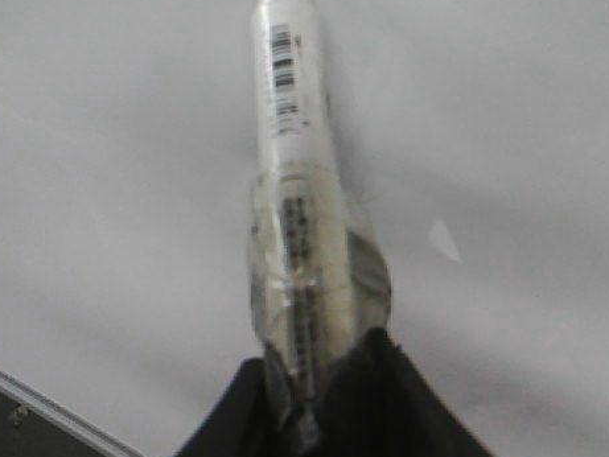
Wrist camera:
Under 7 cm from the camera, the marker at (291, 152)? no
The point at (465, 105) or the point at (188, 300): which one is farther away from the camera? point at (188, 300)
What depth does the camera see the whiteboard at (556, 127) at? Use centimetres. Round it. 15
What's the z-distance of the point at (521, 252) from the camera? Use centimetres. Round it. 17
Tell me: the point at (525, 340) or the point at (461, 429), which is nearer the camera? point at (461, 429)
What is the Euclidean distance between the point at (525, 340) and the marker at (291, 152)? Use centimetres. Round it. 10
The point at (501, 351) further away than the point at (262, 404)? yes
